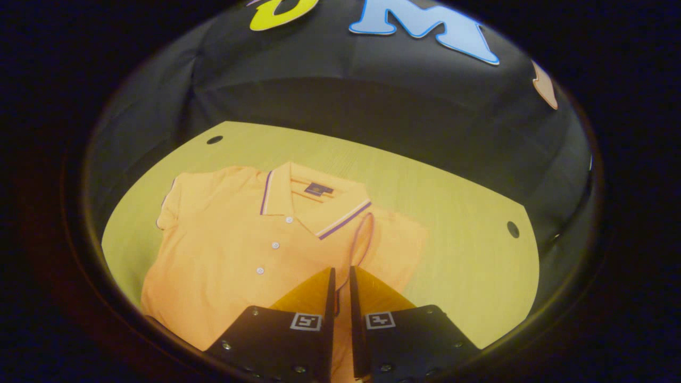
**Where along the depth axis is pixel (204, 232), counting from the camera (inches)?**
roughly 7.1 in

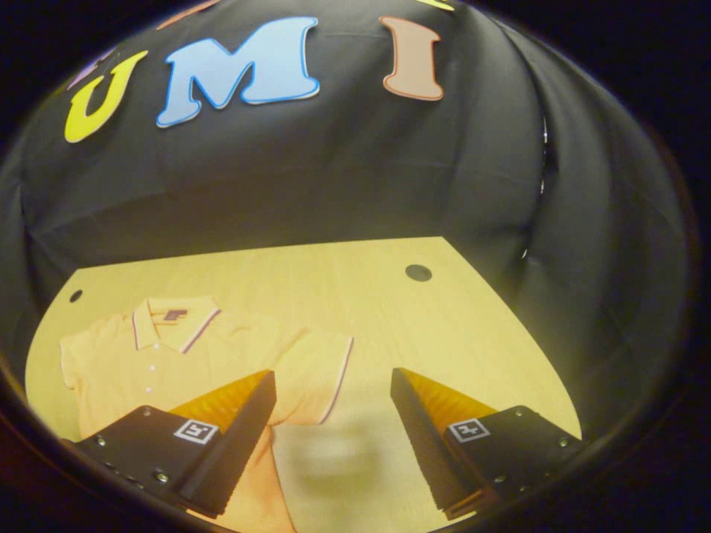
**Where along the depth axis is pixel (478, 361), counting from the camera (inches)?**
roughly 10.7 in

